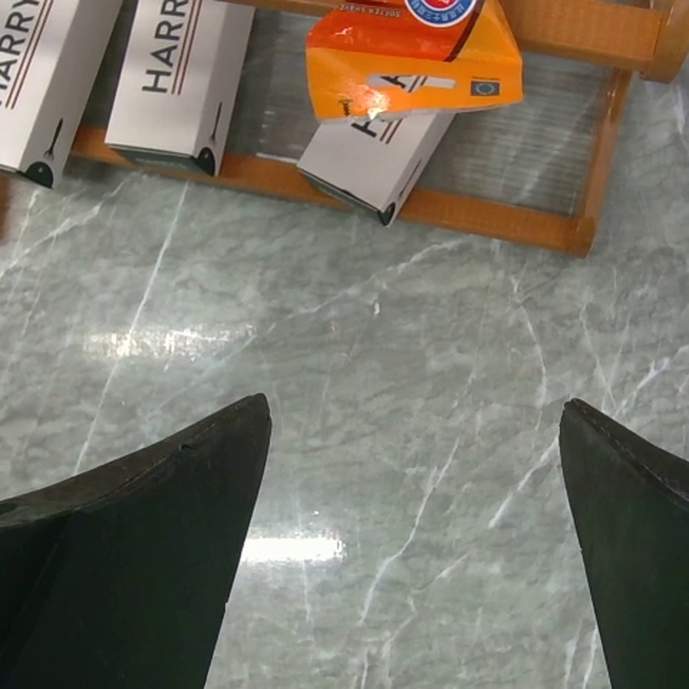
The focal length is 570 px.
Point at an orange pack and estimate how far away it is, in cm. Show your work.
Position in the image: (369, 46)
Edges: (307, 62), (518, 48)
Size in the image = √((518 − 307)² + (62 − 48)²) = 211 px
Real size ≈ 7.1 cm
Depth = focal length × real size ÷ size in the image = 570 × 7.1 ÷ 211 = 19.2 cm
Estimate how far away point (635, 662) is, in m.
0.093
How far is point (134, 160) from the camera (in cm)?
34.9
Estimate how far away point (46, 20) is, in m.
0.344
